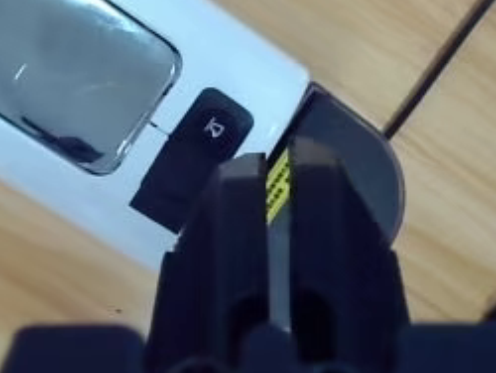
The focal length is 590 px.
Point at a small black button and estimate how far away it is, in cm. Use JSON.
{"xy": [213, 129], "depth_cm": 19.2}
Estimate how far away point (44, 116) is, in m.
0.19
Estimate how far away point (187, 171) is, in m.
0.19
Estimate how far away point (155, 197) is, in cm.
19.5
